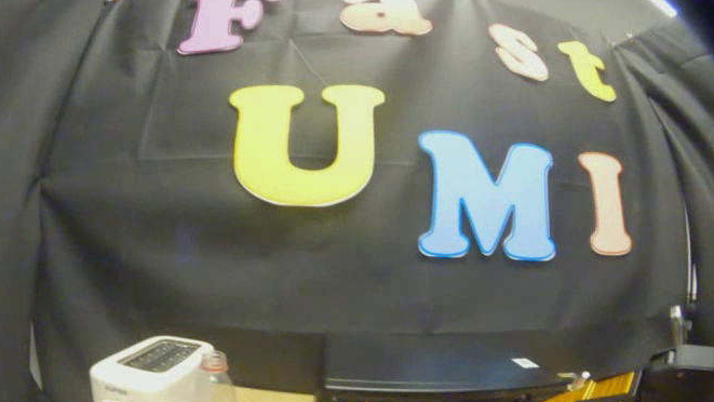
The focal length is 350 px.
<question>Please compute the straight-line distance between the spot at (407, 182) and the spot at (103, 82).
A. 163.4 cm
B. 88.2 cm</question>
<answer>B.</answer>
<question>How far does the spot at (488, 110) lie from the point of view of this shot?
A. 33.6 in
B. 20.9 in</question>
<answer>A.</answer>
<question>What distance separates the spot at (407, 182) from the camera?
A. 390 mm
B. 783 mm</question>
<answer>B.</answer>
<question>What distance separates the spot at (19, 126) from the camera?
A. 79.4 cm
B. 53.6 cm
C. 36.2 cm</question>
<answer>B.</answer>
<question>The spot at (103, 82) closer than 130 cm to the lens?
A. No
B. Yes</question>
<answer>B.</answer>
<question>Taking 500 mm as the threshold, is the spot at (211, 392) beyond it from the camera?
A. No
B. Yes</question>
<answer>A.</answer>
